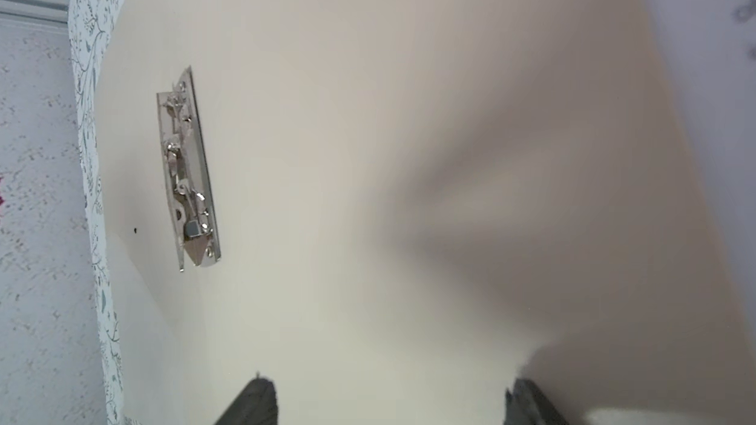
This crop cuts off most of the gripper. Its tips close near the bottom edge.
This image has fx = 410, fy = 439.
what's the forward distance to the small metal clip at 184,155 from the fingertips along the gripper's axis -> Looks like 14.5 cm.
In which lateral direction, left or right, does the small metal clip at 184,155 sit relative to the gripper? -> Left!
